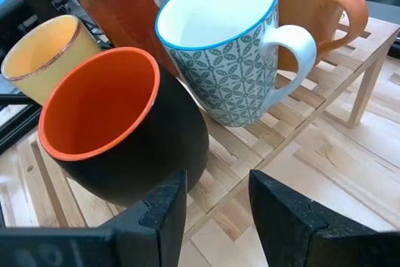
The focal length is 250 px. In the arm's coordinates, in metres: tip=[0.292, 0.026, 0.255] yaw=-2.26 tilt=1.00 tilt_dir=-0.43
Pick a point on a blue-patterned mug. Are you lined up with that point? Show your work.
Blue-patterned mug: at (223, 60)
Spot straight below the gripper: (281, 260)
Error right in the picture ≈ 0.006 m (as if seen from straight overhead; perspective puts the point's pixel left of the landing spot)
Error up in the picture ≈ 0.081 m
Picture right, in the arm's axes = (cos(yaw), sin(yaw)) = (cos(-2.26), sin(-2.26)) = (-0.636, -0.772)
Picture up, in the arm's axes = (-sin(yaw), cos(yaw)) = (0.772, -0.636)
Move = error right * picture right + error up * picture up = 0.006 * (-0.636, -0.772) + 0.081 * (0.772, -0.636) = (0.059, -0.056) m
Target = tip + move = (0.292, 0.026) + (0.059, -0.056) = (0.351, -0.030) m
Distance to move = sqrt(0.059^2 + (-0.056)^2) = 0.081 m
Lined up (within 0.02 m)? 0.081 >= 0.02, so no
